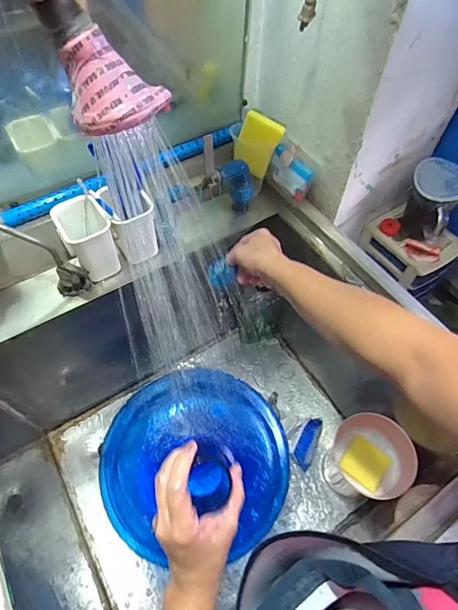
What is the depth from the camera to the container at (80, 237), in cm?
62.7
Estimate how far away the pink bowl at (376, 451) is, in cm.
73.6
